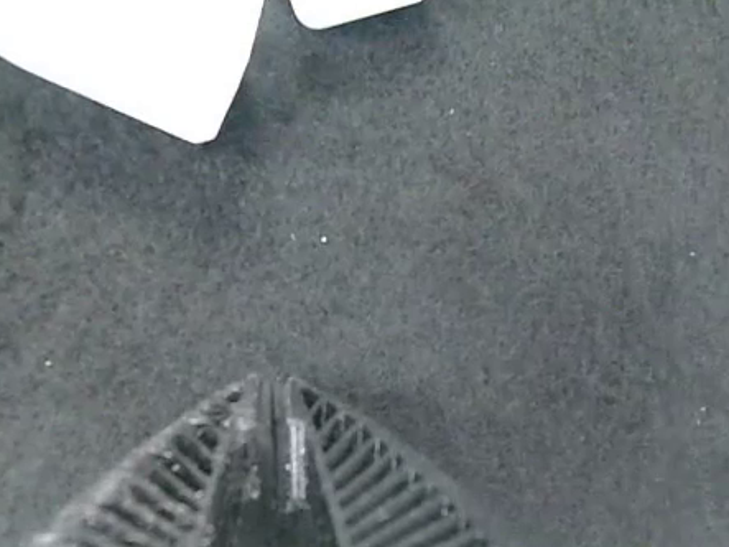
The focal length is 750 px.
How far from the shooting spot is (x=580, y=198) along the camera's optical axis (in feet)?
0.54

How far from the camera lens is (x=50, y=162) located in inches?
5.22

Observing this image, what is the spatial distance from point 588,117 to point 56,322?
4.63 inches

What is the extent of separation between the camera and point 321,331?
0.14 meters

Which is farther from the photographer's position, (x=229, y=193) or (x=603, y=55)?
(x=603, y=55)

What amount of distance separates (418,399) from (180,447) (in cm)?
5.5

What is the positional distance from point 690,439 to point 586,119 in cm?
7.4

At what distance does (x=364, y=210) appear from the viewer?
0.15 metres

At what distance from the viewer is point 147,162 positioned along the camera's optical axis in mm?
138

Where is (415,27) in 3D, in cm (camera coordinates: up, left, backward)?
(5.1, -1.0, -15.7)

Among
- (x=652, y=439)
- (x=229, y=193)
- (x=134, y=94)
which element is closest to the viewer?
(x=134, y=94)

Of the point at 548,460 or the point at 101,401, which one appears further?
the point at 548,460

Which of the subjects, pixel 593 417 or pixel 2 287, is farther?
pixel 593 417

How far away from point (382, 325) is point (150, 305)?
45 mm

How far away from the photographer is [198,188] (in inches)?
5.50

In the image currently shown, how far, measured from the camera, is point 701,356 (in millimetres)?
170

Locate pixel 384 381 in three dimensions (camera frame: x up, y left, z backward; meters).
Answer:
(-0.021, -0.004, -0.147)

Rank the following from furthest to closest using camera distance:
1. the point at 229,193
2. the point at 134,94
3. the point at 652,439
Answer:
the point at 652,439
the point at 229,193
the point at 134,94

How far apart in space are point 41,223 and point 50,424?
3.5cm

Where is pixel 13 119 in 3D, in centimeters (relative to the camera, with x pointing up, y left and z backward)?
(2.7, 6.2, -13.2)

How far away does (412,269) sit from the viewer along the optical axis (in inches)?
5.94

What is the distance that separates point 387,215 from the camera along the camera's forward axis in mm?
151
